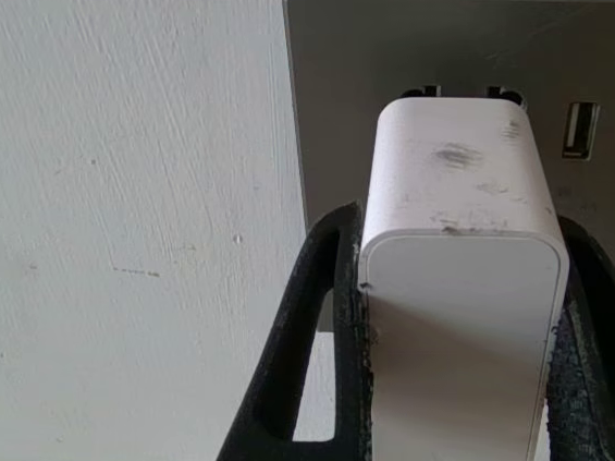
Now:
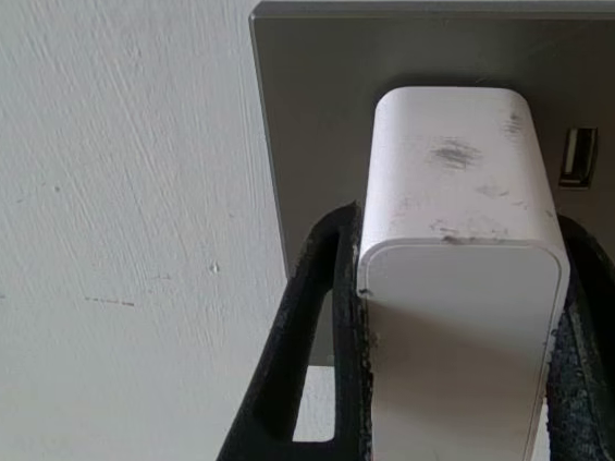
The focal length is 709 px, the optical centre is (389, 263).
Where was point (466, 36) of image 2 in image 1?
[479, 16]
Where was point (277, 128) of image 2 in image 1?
[304, 101]
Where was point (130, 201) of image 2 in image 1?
[161, 173]
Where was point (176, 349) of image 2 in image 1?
[198, 319]
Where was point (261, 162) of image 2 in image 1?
[286, 137]
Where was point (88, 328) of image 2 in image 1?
[115, 298]
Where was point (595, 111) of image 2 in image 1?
[595, 87]
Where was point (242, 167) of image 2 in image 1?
[267, 141]
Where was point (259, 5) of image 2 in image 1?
out of view
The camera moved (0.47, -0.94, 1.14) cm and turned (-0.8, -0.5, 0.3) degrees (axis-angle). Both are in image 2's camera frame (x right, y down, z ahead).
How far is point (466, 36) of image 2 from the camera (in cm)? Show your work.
Same point in image 1: (479, 16)
Lens distortion: small
With the camera's turn undone = (479, 16) rotated by (0.8, 0.5, -0.3) degrees = (484, 4)
Parallax in y = 4 - 36 = -32 px
Pixels from centre = 4 - 263 = -259 px
Depth = (focal length * move down - pixels from centre * move ahead) / parallax = (709 * (-0.94) - (-259) * 1.14) / (-32) = (-666.46 - (-295.26)) / (-32) = -371.2 / (-32) = 11.6 cm
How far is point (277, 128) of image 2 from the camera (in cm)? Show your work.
Same point in image 1: (304, 101)
Lens distortion: small
With the camera's turn undone = (304, 101) rotated by (0.8, 0.5, -0.3) degrees = (309, 91)
Parallax in y = 91 - 128 = -37 px
Pixels from centre = 91 - 263 = -172 px
Depth = (focal length * move down - pixels from centre * move ahead) / parallax = (709 * (-0.94) - (-172) * 1.14) / (-37) = (-666.46 - (-196.08)) / (-37) = -470.38 / (-37) = 12.7 cm
